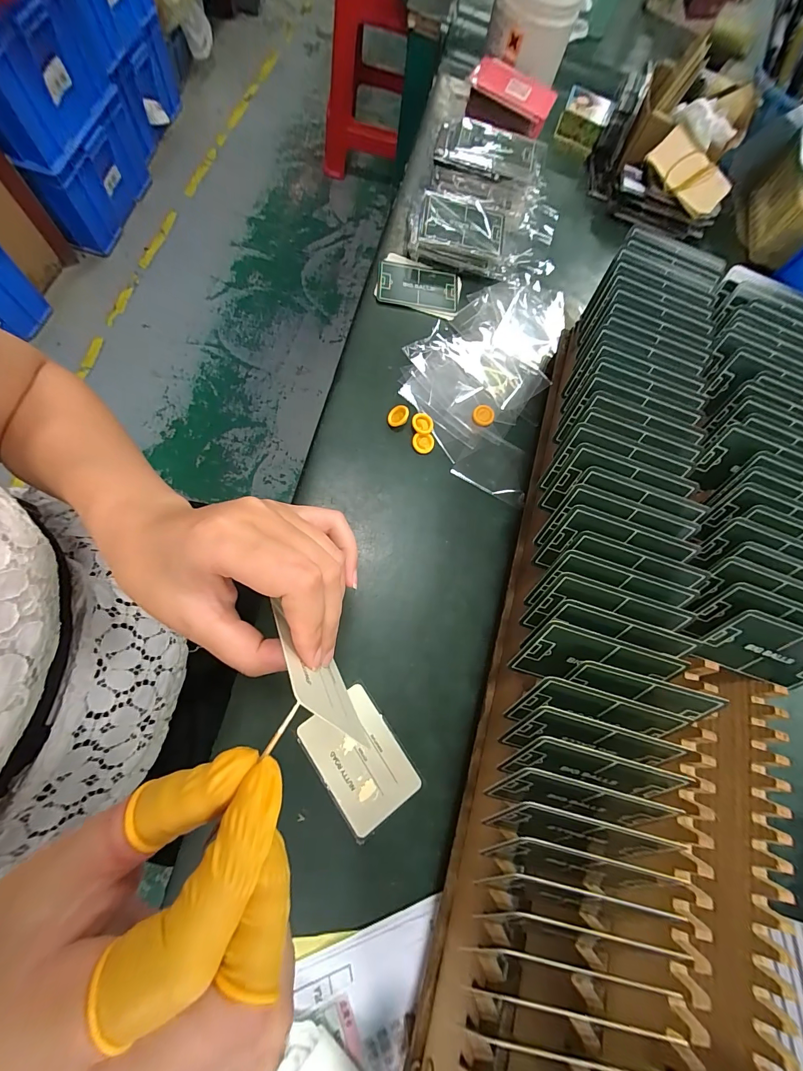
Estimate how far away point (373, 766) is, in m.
0.257
